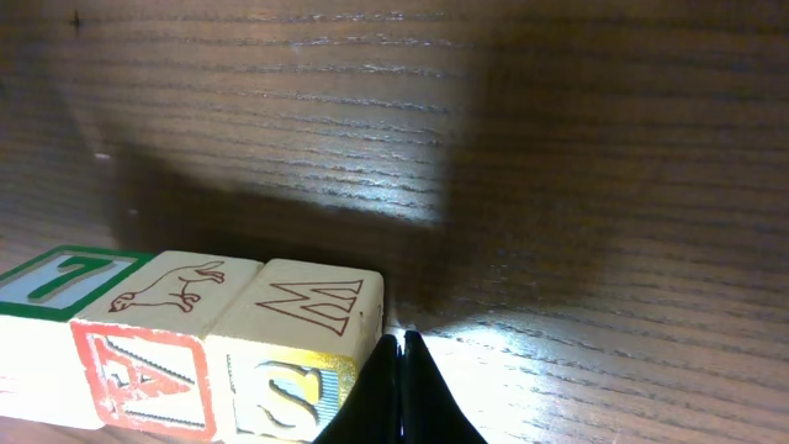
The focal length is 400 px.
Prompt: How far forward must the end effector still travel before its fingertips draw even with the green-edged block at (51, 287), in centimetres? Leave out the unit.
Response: 0.7

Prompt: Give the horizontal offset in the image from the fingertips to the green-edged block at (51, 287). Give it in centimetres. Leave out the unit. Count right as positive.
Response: -8.1

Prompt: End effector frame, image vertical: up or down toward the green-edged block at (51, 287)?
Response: up

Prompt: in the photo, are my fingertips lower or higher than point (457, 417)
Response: higher

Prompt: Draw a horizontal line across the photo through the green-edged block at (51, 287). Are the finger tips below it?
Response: yes

